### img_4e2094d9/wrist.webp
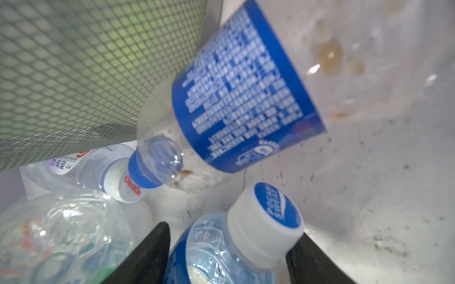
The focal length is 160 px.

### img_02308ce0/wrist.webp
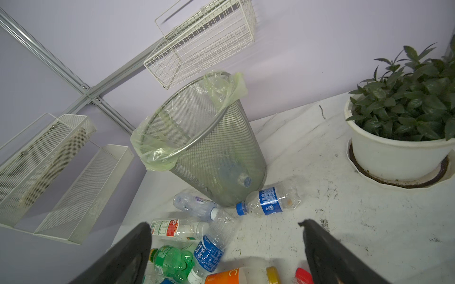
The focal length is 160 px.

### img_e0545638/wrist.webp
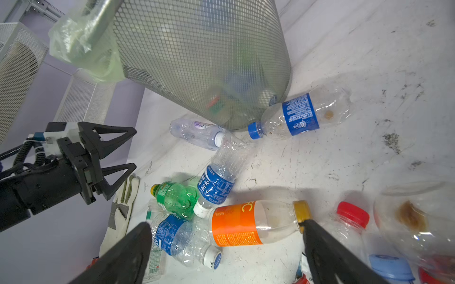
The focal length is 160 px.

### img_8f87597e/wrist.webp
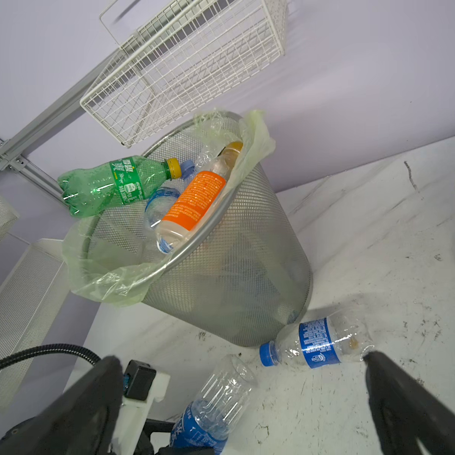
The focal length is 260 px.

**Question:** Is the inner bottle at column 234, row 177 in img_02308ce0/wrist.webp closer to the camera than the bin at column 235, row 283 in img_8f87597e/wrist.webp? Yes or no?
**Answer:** no

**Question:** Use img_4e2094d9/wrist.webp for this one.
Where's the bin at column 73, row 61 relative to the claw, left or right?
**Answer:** left

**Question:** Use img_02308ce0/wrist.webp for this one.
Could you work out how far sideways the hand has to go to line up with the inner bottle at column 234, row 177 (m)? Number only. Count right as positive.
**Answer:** +0.026

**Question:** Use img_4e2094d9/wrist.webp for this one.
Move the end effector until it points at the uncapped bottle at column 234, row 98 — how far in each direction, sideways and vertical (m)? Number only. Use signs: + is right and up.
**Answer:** [+0.004, +0.075]

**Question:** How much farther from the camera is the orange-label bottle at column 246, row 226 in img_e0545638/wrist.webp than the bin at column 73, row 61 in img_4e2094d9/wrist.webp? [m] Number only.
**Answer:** 0.178

